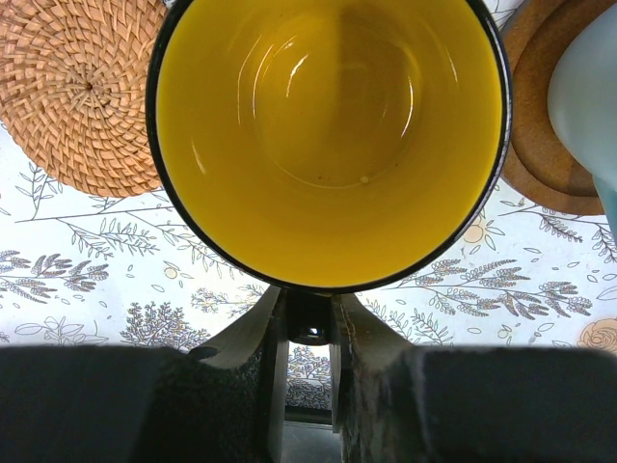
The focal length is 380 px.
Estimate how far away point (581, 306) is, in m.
0.207
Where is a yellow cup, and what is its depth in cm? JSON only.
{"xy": [328, 135], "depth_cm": 16.8}
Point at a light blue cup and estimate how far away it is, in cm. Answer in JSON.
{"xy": [588, 86], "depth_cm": 12.2}
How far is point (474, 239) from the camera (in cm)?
19.8
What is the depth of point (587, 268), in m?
0.199
